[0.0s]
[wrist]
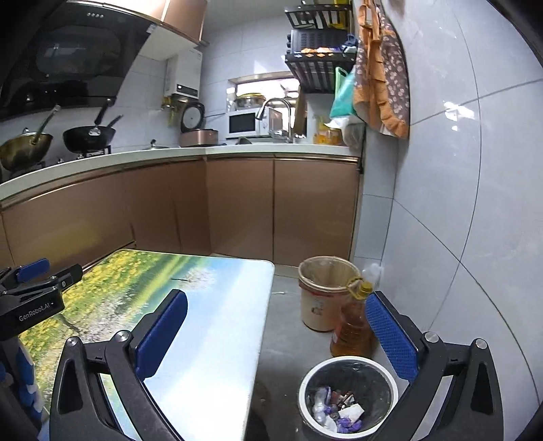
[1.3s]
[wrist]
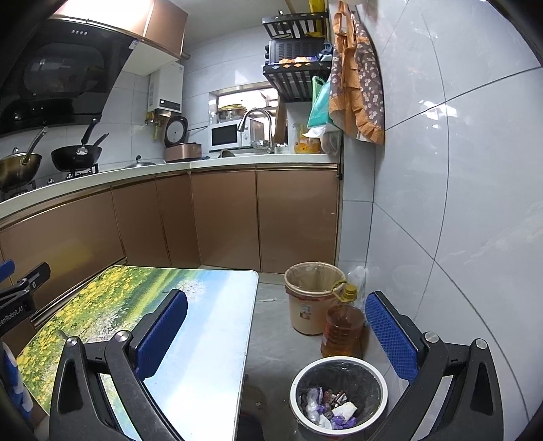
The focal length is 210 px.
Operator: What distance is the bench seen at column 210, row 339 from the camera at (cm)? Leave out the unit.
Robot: 35.0
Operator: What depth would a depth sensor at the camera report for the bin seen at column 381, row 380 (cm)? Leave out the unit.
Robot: 39.1
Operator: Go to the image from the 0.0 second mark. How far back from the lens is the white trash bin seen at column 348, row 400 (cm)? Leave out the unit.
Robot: 43.7
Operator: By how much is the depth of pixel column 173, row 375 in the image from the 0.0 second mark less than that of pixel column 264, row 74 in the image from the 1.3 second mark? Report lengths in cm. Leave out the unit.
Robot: 69.5
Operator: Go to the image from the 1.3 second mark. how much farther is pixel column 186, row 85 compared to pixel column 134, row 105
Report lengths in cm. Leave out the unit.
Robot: 39.6
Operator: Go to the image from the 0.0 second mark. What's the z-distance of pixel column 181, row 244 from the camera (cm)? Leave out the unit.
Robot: 110.5
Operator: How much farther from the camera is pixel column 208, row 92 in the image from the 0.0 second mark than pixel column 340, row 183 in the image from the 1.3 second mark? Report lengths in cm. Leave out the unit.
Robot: 61.0
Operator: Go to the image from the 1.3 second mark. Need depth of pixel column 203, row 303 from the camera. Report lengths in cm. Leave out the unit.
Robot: 45.8
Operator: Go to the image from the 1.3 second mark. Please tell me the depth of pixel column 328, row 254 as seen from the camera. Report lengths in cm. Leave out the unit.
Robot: 119.3
